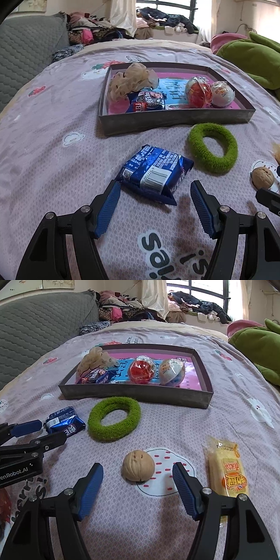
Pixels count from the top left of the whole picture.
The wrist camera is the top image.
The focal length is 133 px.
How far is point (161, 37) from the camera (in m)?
1.93
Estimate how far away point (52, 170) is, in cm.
12.6
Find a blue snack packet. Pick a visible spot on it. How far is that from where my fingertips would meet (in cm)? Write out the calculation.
Where the fingertips would meet: at (156, 182), depth ~ 13.1 cm
Blue snack packet: at (156, 171), depth ~ 12.5 cm
Ahead = object depth - fingertip depth = 12.5 - 13.1 = -0.6 cm
Right of the fingertips ~ 0.0 cm
Down from the fingertips ~ -1.2 cm
Distance = sqrt(ahead**2 + right**2 + down**2) = sqrt((-0.6)**2 + 0.0**2 + (-1.2)**2) = 1.3 cm
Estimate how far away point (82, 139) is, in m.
0.17
